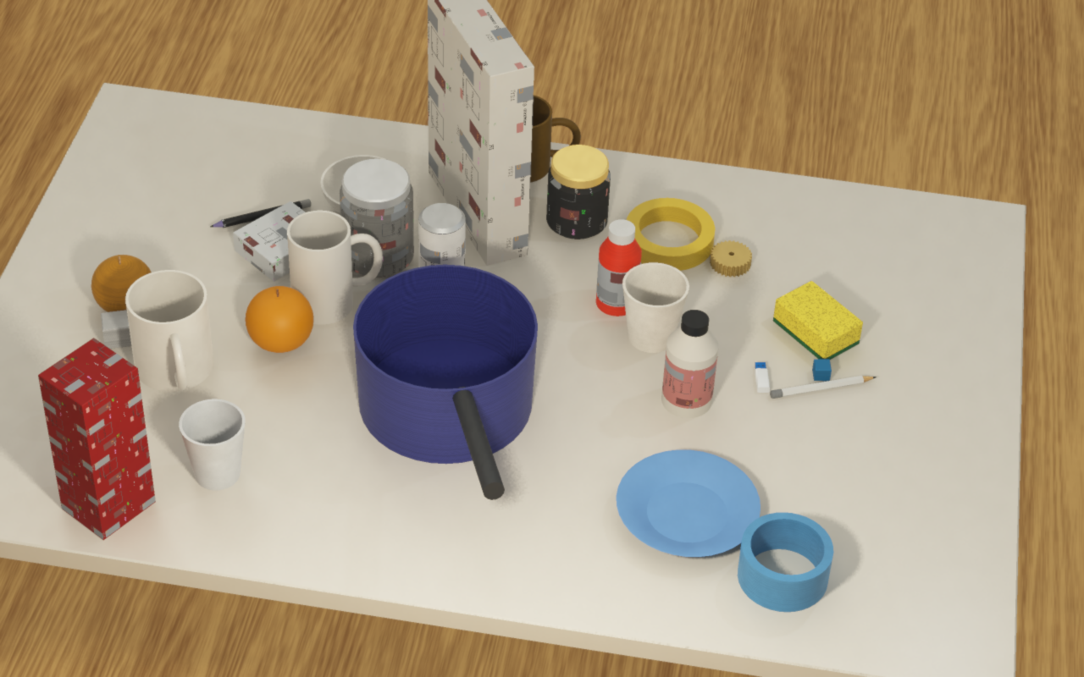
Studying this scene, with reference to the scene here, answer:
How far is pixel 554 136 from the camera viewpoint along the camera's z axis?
3939 millimetres

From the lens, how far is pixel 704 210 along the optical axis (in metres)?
2.685

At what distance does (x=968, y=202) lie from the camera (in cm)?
274.8

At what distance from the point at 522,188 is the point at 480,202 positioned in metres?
0.055

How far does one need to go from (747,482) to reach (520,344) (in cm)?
30.6

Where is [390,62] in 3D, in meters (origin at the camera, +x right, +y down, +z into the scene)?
(-0.280, -0.512, 4.084)

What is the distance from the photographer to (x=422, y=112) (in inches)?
156.63

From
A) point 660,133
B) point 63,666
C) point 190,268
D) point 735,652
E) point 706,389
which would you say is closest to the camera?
point 735,652

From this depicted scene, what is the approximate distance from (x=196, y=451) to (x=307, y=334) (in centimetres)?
24.2

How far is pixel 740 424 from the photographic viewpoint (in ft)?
8.056

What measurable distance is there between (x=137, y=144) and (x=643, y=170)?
0.638 meters

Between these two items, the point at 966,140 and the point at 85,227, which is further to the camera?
the point at 966,140

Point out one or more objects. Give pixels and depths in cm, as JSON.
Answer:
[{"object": "pen", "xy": [255, 215], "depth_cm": 267.5}, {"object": "jar", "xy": [578, 192], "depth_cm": 261.9}]

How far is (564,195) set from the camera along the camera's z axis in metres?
2.625

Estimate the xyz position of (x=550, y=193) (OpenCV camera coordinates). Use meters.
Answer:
(0.010, -0.174, 2.647)

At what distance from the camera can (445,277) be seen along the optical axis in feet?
8.105

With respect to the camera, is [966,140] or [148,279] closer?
[148,279]

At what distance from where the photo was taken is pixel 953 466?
7.935 feet
